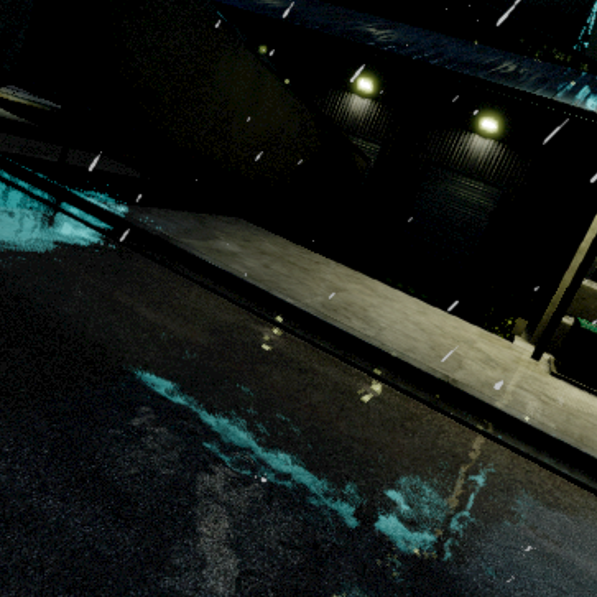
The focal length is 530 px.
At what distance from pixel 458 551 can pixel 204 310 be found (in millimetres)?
4229

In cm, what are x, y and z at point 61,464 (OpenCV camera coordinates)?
(-146, 103, 322)

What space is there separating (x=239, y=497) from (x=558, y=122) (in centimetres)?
1900

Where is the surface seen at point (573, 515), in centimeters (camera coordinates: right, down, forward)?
(272, 216, 518)

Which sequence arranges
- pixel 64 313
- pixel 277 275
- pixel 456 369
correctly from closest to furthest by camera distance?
pixel 64 313
pixel 456 369
pixel 277 275

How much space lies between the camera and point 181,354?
535 centimetres

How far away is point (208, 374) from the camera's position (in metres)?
5.15

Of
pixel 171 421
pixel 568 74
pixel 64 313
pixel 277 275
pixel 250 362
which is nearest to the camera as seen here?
pixel 171 421

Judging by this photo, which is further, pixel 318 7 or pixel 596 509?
pixel 318 7

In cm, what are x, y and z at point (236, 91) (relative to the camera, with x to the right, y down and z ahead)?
(-138, -454, 1167)

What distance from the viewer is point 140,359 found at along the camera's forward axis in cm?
492

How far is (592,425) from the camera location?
7584 mm

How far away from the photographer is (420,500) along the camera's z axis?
4.38m

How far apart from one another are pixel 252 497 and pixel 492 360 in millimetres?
6616

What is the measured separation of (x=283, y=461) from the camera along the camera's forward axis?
4.18 metres

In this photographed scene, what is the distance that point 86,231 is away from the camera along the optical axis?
8352 millimetres

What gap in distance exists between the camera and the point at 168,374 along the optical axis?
4.84 metres

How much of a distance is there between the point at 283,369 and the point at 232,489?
2449 mm

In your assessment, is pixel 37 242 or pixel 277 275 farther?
pixel 277 275

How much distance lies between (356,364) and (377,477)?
253 centimetres

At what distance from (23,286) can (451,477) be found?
4.72 m

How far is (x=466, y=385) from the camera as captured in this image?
7007 mm

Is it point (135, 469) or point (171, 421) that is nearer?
point (135, 469)
